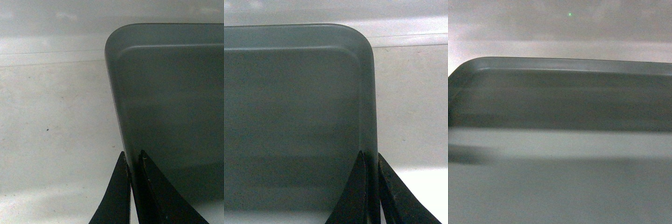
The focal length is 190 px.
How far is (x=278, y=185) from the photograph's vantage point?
10.2 centimetres

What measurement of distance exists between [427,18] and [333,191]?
286 millimetres

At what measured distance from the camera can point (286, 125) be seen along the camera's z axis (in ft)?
0.396

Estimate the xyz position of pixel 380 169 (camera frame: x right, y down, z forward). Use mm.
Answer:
(20, 26, 81)

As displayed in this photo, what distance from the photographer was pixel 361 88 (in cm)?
12.8

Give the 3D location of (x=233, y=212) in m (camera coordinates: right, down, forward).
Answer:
(-0.052, 0.051, 0.098)

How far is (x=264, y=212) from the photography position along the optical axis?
0.316ft

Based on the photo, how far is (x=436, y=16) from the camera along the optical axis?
0.265 m

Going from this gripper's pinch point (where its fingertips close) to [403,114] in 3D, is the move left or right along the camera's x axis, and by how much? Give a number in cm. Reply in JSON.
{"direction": "right", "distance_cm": 7.0}

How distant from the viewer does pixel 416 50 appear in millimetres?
299

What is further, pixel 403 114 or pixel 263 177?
pixel 403 114

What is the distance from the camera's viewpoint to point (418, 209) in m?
0.061

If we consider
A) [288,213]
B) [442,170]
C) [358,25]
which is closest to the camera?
[288,213]

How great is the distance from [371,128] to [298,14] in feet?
0.821

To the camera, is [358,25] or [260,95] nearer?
[260,95]

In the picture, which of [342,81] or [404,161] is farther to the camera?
[404,161]

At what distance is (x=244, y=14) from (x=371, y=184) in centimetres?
31.5

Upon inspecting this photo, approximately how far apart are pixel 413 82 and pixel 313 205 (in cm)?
22.6

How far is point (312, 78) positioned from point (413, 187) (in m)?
0.147

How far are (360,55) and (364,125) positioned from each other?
5.5 centimetres

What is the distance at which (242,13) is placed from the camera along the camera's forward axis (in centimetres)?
29.2

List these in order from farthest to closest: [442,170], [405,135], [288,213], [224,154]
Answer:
[405,135]
[442,170]
[224,154]
[288,213]

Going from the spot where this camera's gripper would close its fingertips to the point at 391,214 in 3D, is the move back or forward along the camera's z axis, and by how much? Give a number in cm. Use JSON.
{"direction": "back", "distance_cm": 3.4}

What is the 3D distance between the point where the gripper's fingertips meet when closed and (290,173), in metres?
0.043

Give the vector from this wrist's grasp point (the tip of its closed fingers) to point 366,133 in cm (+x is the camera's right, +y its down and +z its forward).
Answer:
(0.1, -1.2, 0.6)

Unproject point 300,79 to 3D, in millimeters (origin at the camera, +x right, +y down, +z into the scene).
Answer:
(-26, -24, 139)

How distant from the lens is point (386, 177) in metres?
0.076
